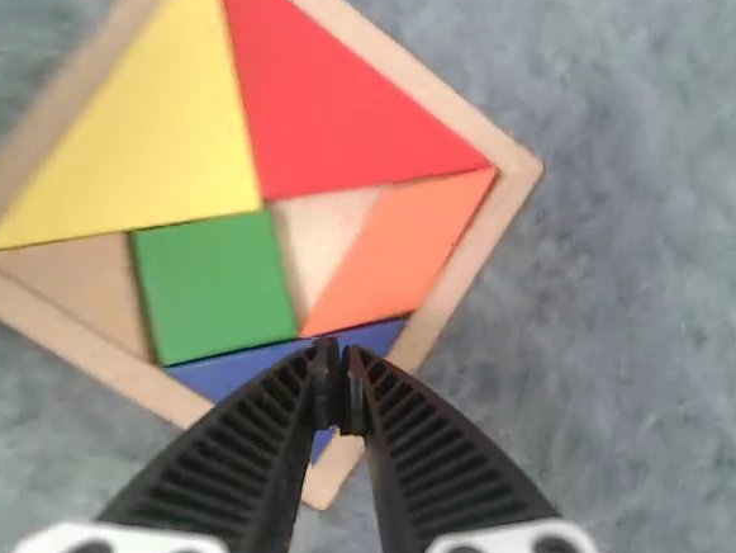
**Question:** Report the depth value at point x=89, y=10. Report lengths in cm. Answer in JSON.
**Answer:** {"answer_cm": 15.5}

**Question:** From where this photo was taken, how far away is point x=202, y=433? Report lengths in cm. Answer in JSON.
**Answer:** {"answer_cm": 9.4}

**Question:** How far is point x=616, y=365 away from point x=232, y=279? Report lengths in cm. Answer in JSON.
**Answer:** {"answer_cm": 12.7}

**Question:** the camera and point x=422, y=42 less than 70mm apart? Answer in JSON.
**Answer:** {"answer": false}

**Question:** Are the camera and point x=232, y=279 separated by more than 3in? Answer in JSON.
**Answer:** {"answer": true}

